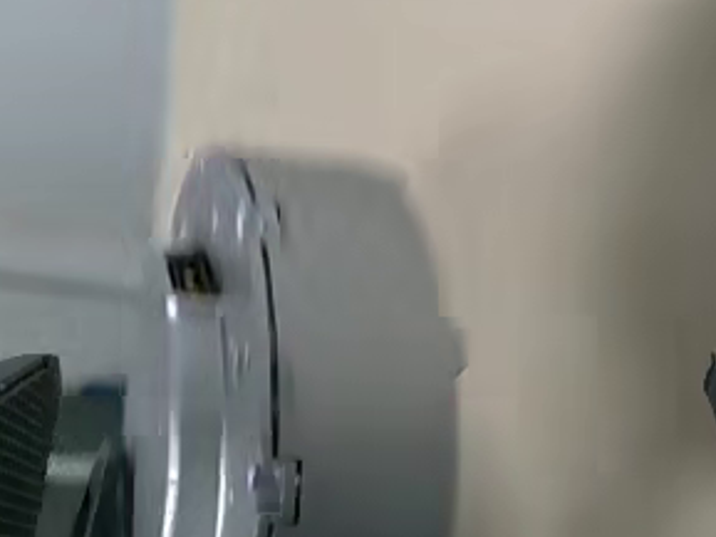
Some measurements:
I'm wondering how far pixel (333, 236) is from the assembly @ (328, 426). [meters]
0.020 m
Give me the depth of pixel (298, 258).
(1) 0.102 m (2) 0.073 m
(1)
Say the depth of the assembly @ (328, 426).
(1) 0.102 m (2) 0.065 m
(1)
What's the depth to pixel (360, 337)?
(1) 0.047 m (2) 0.100 m
(2)
Pixel (251, 270) is how far from pixel (298, 258), in meters?
0.005 m
At what distance from the camera does pixel (40, 454) appear?
(1) 0.093 m (2) 0.181 m (3) 0.048 m
(1)
Distance of pixel (333, 360) from the lens?
(1) 0.047 m (2) 0.100 m
(2)
